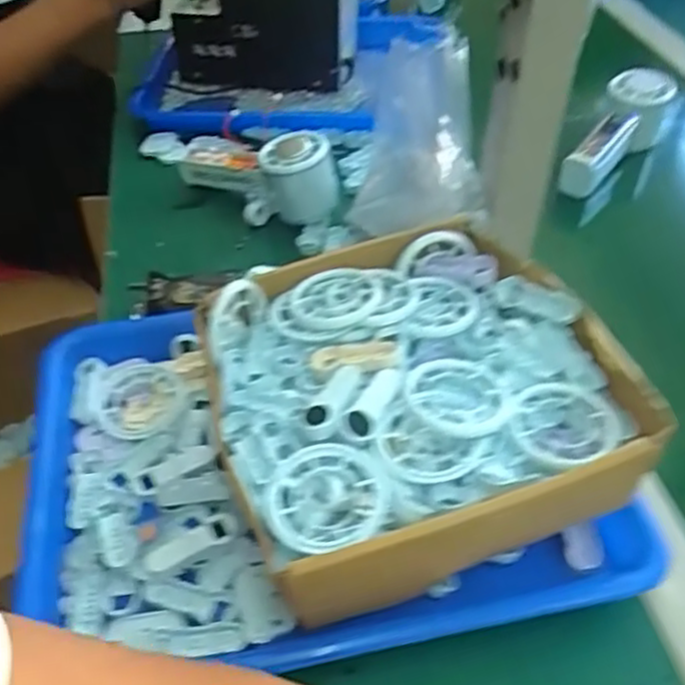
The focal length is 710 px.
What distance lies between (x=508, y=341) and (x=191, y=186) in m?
0.370

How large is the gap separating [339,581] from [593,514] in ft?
0.465

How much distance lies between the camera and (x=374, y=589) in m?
0.366

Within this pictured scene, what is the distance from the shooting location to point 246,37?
2.409ft

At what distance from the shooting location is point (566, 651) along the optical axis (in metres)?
0.372

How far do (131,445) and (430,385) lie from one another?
19.6 centimetres

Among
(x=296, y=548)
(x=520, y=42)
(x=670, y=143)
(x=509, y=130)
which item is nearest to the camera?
(x=296, y=548)

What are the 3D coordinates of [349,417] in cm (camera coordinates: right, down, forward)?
(0.3, 3.9, 38.1)

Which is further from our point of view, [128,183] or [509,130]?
[128,183]

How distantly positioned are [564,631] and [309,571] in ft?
0.481

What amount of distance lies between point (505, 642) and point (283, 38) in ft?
2.014

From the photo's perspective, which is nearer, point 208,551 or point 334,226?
point 208,551

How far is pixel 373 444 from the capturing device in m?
0.373

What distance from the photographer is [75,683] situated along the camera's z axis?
0.752 feet

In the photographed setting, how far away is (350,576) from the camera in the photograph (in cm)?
33.9

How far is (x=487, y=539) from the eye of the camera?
36.3cm

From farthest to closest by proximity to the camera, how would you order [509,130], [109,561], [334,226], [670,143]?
[670,143] → [334,226] → [509,130] → [109,561]

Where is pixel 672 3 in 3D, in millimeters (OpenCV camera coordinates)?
(409, -421, 877)

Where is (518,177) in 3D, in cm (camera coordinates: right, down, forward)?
(13.0, -12.3, 52.8)

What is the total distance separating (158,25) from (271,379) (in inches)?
25.22

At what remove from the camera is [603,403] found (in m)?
0.394

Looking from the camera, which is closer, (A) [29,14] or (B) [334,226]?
(B) [334,226]

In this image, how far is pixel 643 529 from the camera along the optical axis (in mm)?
384
